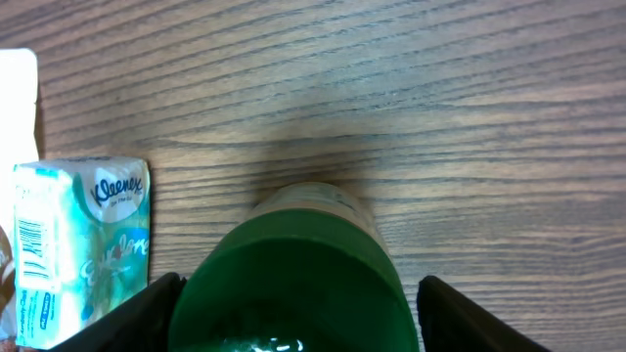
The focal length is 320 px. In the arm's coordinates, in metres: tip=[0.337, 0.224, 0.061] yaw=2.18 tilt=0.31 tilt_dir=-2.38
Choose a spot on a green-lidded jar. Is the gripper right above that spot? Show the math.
Green-lidded jar: at (291, 289)
Going straight down, the gripper lands at: (309, 290)
Error right in the image ≈ -0.003 m
Error up in the image ≈ 0.012 m
Image right, in the arm's axes = (cos(yaw), sin(yaw)) = (cos(2.18), sin(2.18)) = (-0.572, 0.820)
Image up, in the arm's axes = (-sin(yaw), cos(yaw)) = (-0.820, -0.572)
Move = error right · image right + error up · image up = -0.003 · (-0.572, 0.820) + 0.012 · (-0.820, -0.572) = (-0.008, -0.009) m
New position = tip + move = (0.337, 0.224) + (-0.008, -0.009) = (0.329, 0.215) m
Length of the move = √((-0.008)² + (-0.009)²) = 0.012 m
Lined up (within 0.02 m)? 0.012 < 0.02, so yes
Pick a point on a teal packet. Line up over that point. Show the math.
Teal packet: at (81, 242)
Going straight down, the gripper lands at: (309, 290)
Error right in the image ≈ -0.090 m
Error up in the image ≈ 0.004 m
Image right, in the arm's axes = (cos(yaw), sin(yaw)) = (cos(2.18), sin(2.18)) = (-0.572, 0.820)
Image up, in the arm's axes = (-sin(yaw), cos(yaw)) = (-0.820, -0.572)
Move = error right · image right + error up · image up = -0.090 · (-0.572, 0.820) + 0.004 · (-0.820, -0.572) = (0.048, -0.076) m
New position = tip + move = (0.337, 0.224) + (0.048, -0.076) = (0.385, 0.148) m
Length of the move = √(0.048² + (-0.076)²) = 0.090 m
Already lined up (within 0.02 m)? 0.090 ≥ 0.02, so no
